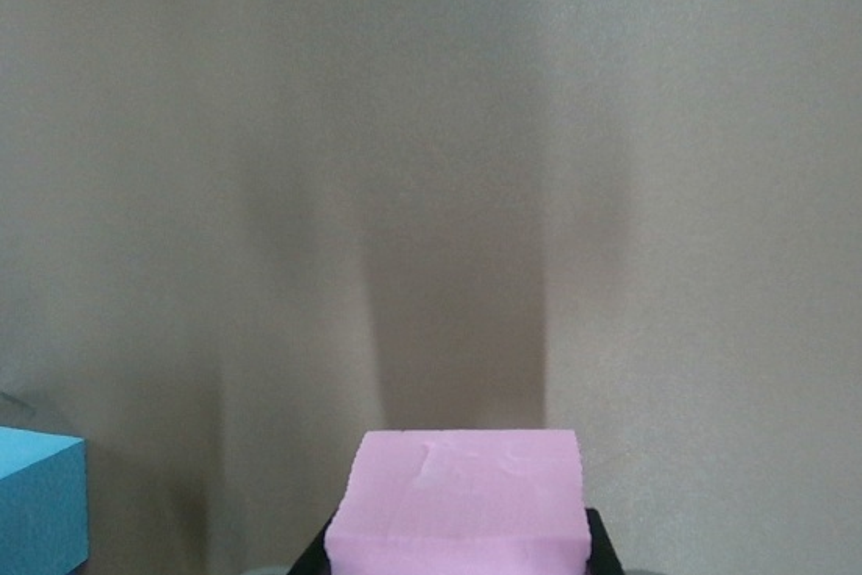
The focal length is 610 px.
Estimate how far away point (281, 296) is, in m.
0.247
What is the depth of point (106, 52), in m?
0.235
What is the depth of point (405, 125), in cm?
23.0
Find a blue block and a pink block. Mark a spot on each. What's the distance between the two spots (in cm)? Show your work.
Blue block: at (42, 471), depth ~ 24.6 cm
Pink block: at (459, 533), depth ~ 13.2 cm
Offset across the image ~ 18.0 cm
Depth offset = 24.6 - 13.2 = 11.4 cm
Straight-line distance = sqrt(offset across the image**2 + depth offset**2) = sqrt(18.0**2 + 11.4**2) = 21.3 cm
